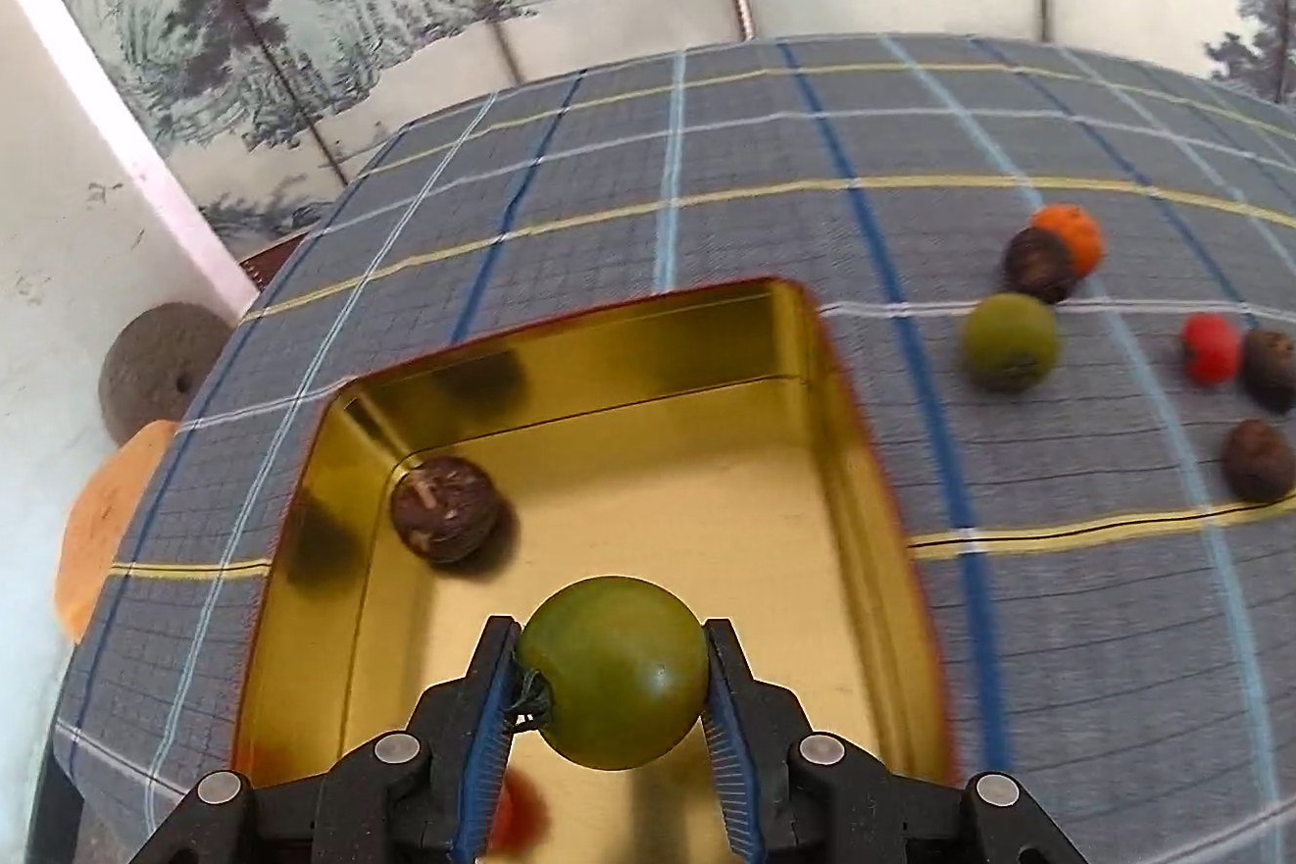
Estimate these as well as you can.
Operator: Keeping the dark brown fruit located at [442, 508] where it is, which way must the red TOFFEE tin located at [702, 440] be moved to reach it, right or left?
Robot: Left.
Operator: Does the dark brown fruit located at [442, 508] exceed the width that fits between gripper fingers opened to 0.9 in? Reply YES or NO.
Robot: YES.
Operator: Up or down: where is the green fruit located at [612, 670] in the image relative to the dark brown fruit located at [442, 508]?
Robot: Down.
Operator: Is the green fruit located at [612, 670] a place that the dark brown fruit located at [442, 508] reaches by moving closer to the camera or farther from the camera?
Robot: Closer.
